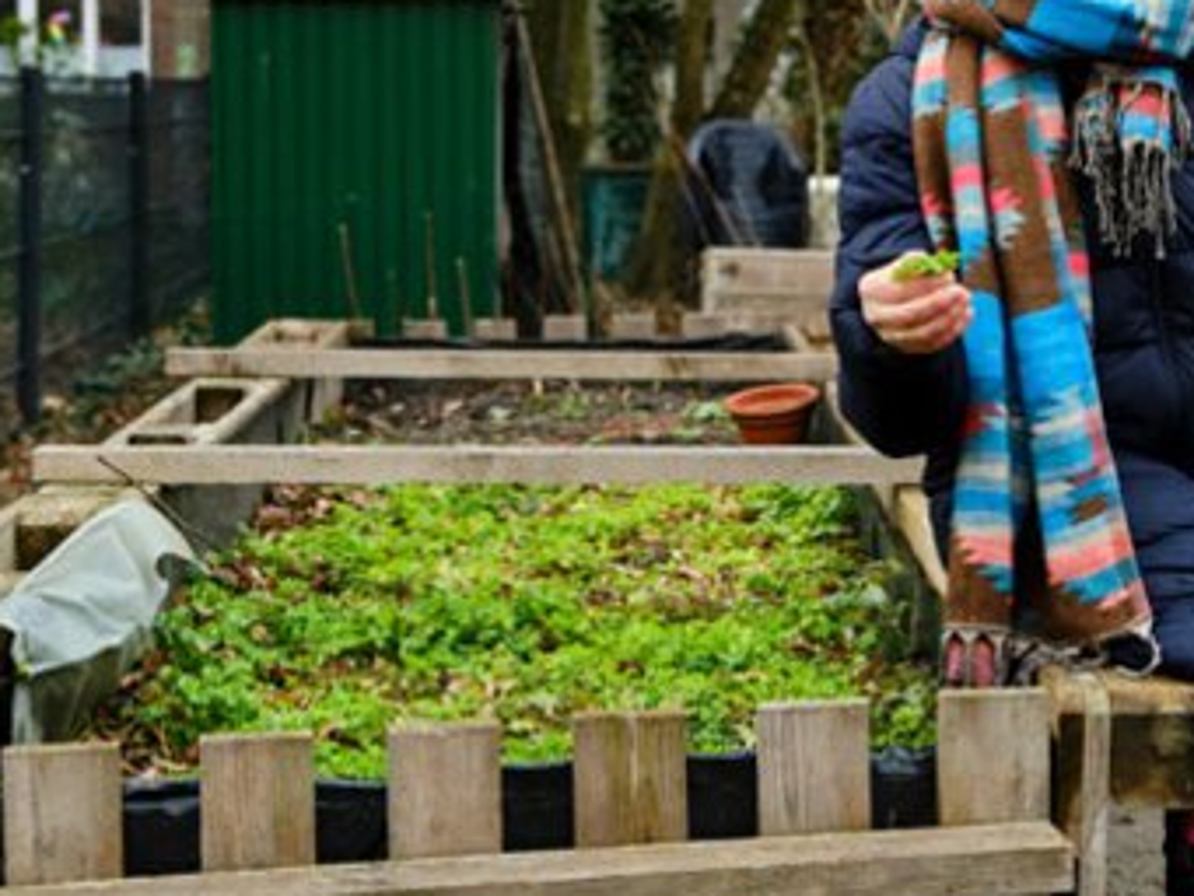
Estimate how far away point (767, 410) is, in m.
5.770
